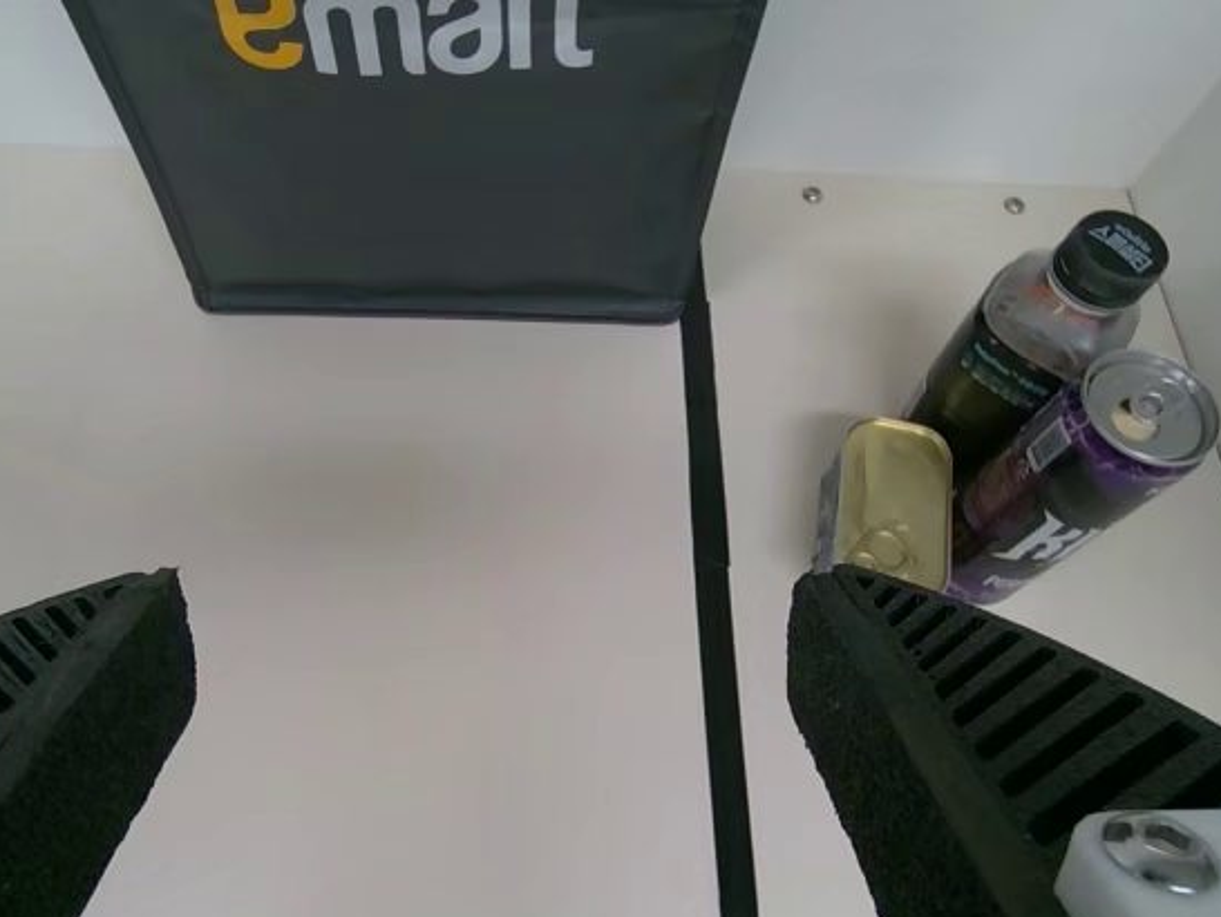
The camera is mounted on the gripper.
Which way does the black cap seen at (1112, 258) need to move, left or right, to be horizontally centred in the photo? Return JSON.
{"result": "left"}
For the bag seen at (455, 157) to end up at the bottle seen at (1061, 307), does it shift right or left? Return JSON.
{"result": "right"}
To get to the bag seen at (455, 157), must the can seen at (1125, 435) move right or left in the picture? Return JSON.
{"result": "left"}
Is the width of the can seen at (1125, 435) under 0.03 metres? Return JSON.
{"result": false}
Does the black cap seen at (1112, 258) exceed the width that fits between gripper fingers opened to 0.05 metres? Return JSON.
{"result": false}
To head to the bag seen at (455, 157), should the can seen at (1125, 435) move down or up in the image? Return JSON.
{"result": "up"}
To put the can seen at (1125, 435) at the black cap seen at (1112, 258), which way in the frame must it move? Answer with up or down. Return JSON.
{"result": "up"}
